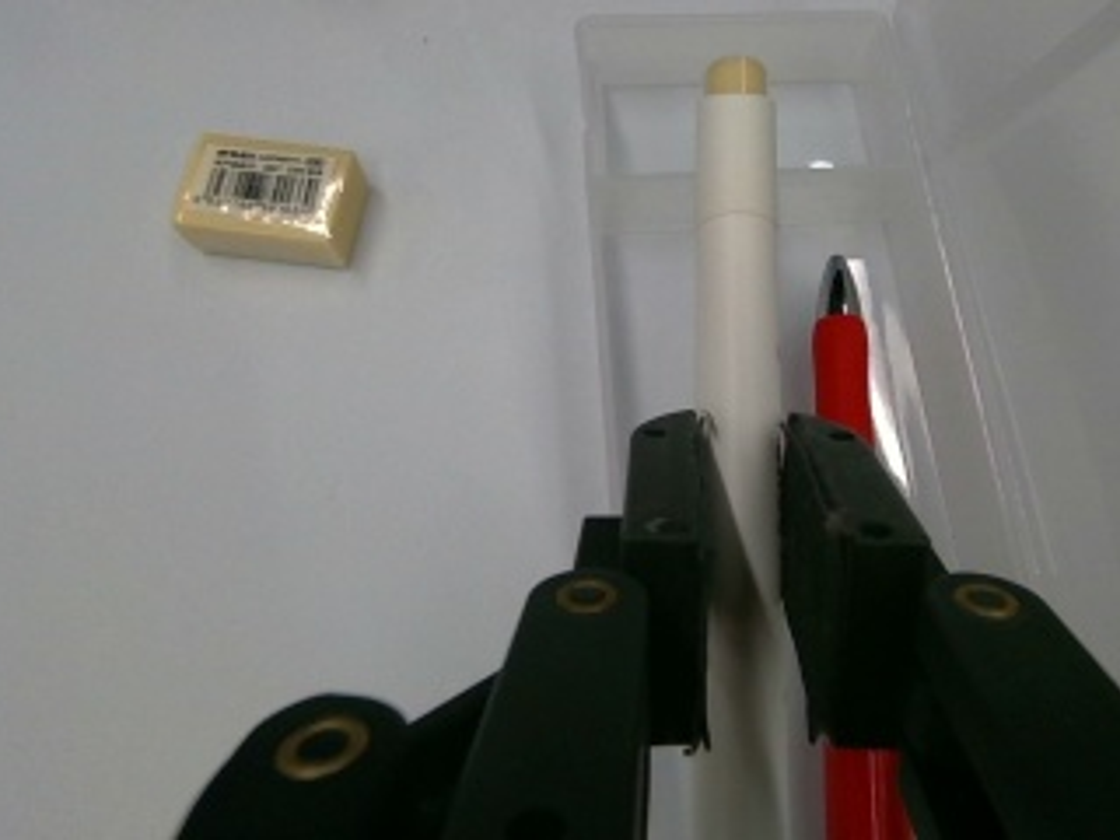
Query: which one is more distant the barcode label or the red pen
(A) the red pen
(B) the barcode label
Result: (B)
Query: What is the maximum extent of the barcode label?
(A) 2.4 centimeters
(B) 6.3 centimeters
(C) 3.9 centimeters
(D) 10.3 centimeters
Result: (A)
